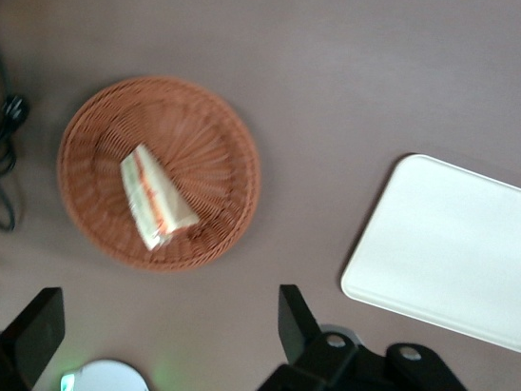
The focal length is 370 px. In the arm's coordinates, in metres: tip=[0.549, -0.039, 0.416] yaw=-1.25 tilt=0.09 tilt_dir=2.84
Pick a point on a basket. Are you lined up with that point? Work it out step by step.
Basket: pixel (221, 134)
Spot straight below the gripper: (223, 140)
Error right in the image ≈ -0.001 m
Error up in the image ≈ 0.009 m
Image right, in the arm's axes = (cos(yaw), sin(yaw)) = (cos(-1.25), sin(-1.25)) = (0.315, -0.949)
Image up, in the arm's axes = (-sin(yaw), cos(yaw)) = (0.949, 0.315)
Move = error right × image right + error up × image up = -0.001 × (0.315, -0.949) + 0.009 × (0.949, 0.315) = (0.008, 0.004) m
Target = tip + move = (0.549, -0.039) + (0.008, 0.004) = (0.557, -0.035) m
Length of the move = √(0.008² + 0.004²) = 0.009 m
Lined up (within 0.02 m)? 0.009 < 0.02, so yes
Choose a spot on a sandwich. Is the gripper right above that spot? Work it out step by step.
Sandwich: pixel (154, 198)
Spot straight below the gripper: (223, 140)
Error right in the image ≈ -0.091 m
Error up in the image ≈ -0.068 m
Image right, in the arm's axes = (cos(yaw), sin(yaw)) = (cos(-1.25), sin(-1.25)) = (0.315, -0.949)
Image up, in the arm's axes = (-sin(yaw), cos(yaw)) = (0.949, 0.315)
Move = error right × image right + error up × image up = -0.091 × (0.315, -0.949) + (-0.068) × (0.949, 0.315) = (-0.093, 0.065) m
Target = tip + move = (0.549, -0.039) + (-0.093, 0.065) = (0.456, 0.026) m
Length of the move = √((-0.093)² + 0.065²) = 0.113 m
Lined up (within 0.02 m)? 0.113 ≥ 0.02, so no
